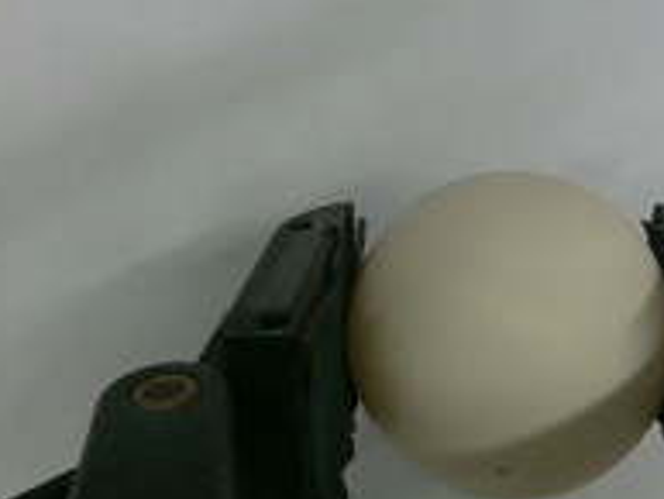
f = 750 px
1. Does pixel (29, 22) or pixel (290, 287) sit farther from the camera?
pixel (29, 22)
2. Does the white ball at (507, 332) or pixel (655, 480) sit farther from the camera?
pixel (655, 480)
3. Does pixel (91, 91) or pixel (497, 411) sit farther from the camera?
pixel (91, 91)
4. Does pixel (187, 94) or pixel (586, 345) sit farther from the camera?
pixel (187, 94)
